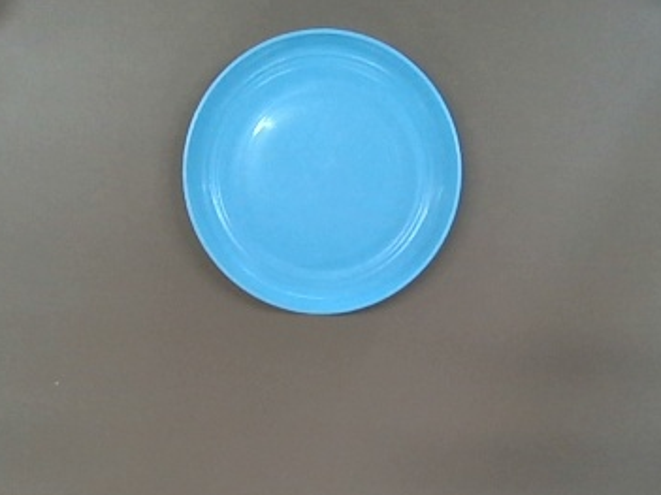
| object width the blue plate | 20.0 centimetres |
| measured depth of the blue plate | 53.9 centimetres |
